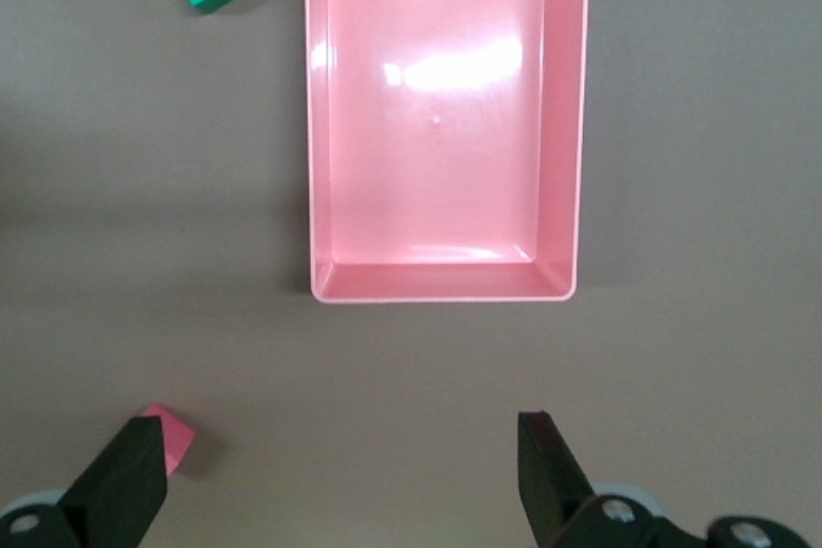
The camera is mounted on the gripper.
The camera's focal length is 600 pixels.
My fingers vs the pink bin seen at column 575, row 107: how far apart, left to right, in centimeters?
right: 18.9 centimeters
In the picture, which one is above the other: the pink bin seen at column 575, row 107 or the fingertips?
the pink bin seen at column 575, row 107
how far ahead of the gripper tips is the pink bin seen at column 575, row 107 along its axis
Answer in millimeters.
390 millimeters
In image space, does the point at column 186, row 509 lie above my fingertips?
no
